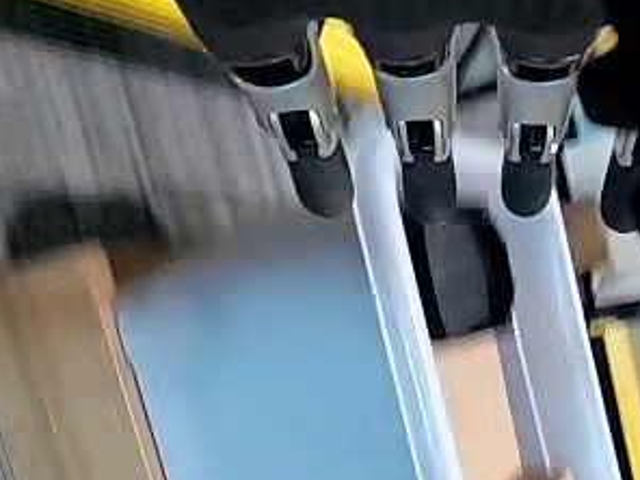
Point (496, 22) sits 3.4 inches from the camera.
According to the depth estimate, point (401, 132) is 6.6 inches from the camera.
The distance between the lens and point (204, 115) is 35.2 inches.
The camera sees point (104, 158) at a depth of 30.2 inches.
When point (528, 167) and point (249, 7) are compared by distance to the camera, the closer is point (249, 7).
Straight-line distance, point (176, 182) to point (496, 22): 30.3 inches.
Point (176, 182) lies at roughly 32.9 inches from the camera.
